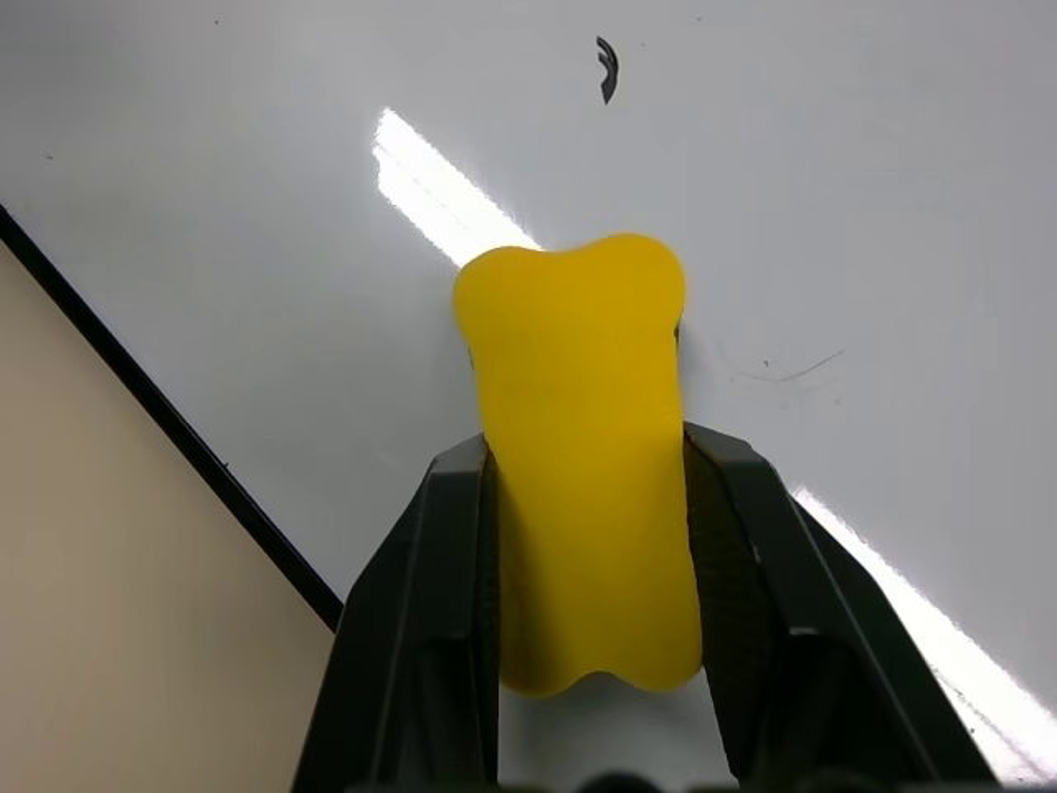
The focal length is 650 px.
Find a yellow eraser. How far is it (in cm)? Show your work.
Location: (567, 329)
Edges: (567, 252), (586, 673)
Size in the image = sqrt((586 - 567)**2 + (673 - 252)**2) = 421 px
True size ~ 5.9 cm
Distance from the camera = focal length * true size / size in the image = 650 * 5.9 / 421 = 9.1 cm
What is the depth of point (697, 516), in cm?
8.5
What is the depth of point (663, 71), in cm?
13.0
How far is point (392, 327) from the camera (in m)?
0.12
